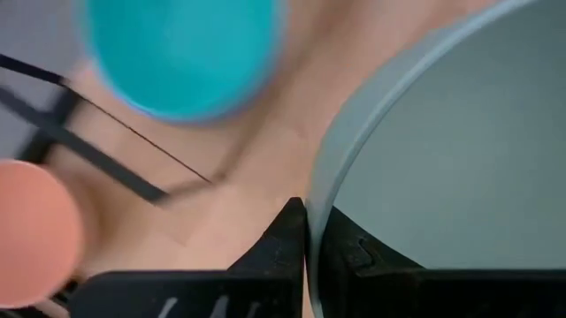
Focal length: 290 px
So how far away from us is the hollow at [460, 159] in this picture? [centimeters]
about 12.9 cm

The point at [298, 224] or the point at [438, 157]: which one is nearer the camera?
the point at [298, 224]

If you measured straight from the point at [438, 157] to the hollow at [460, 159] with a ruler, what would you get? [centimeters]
about 1.1 cm

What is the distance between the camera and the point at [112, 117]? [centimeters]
about 34.1 cm

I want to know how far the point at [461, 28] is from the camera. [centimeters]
about 6.7 cm

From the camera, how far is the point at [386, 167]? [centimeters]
about 12.3 cm

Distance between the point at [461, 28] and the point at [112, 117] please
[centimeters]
about 37.0 cm

